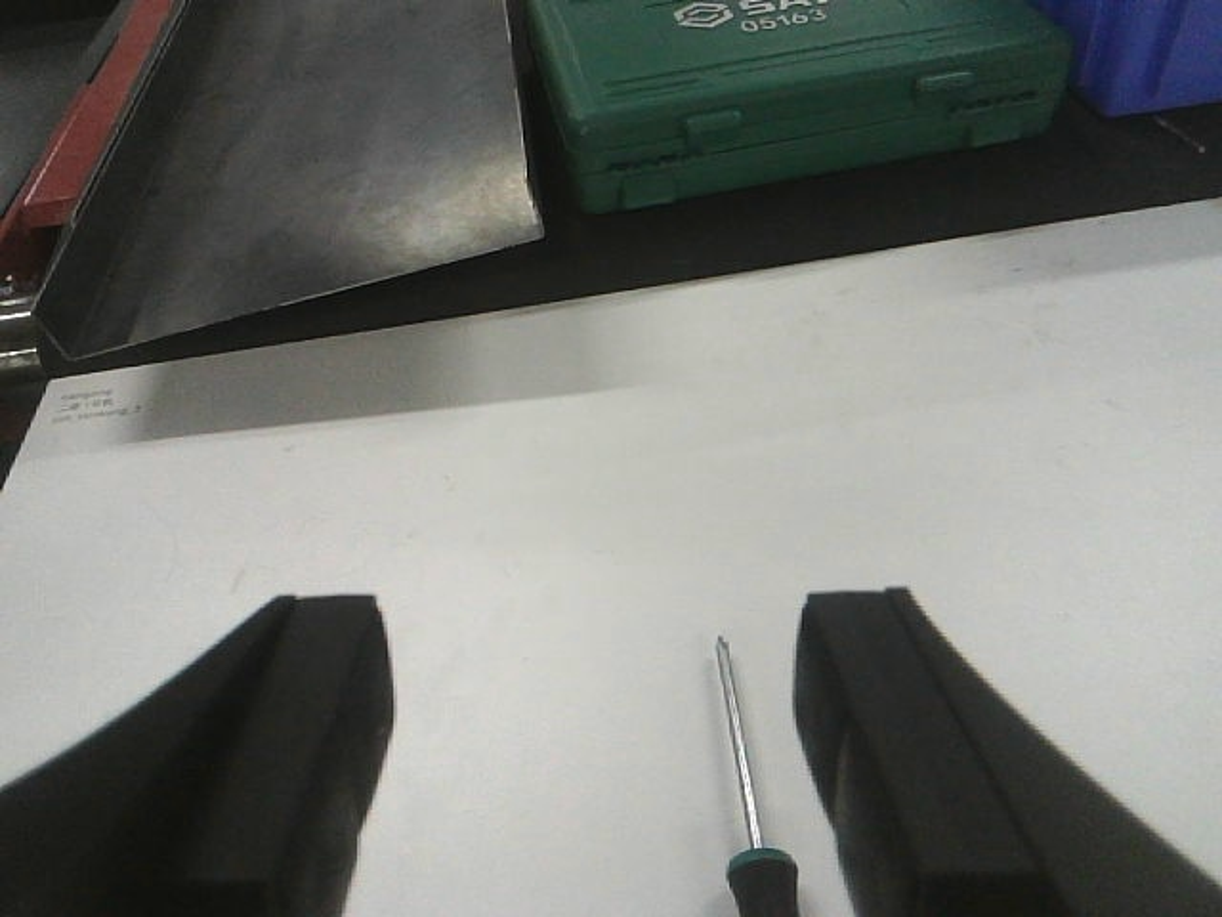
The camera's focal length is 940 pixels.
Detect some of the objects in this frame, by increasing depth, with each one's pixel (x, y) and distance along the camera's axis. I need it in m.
1. green plastic toolbox: [653, 102]; 0.613 m
2. blue plastic box: [1131, 56]; 0.644 m
3. gray metal tray: [270, 153]; 0.714 m
4. red metal bar: [50, 193]; 0.754 m

